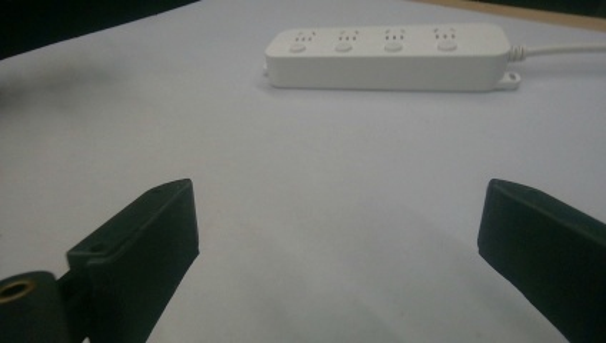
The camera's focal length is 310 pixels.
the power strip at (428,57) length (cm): 19
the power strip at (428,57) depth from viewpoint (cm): 24
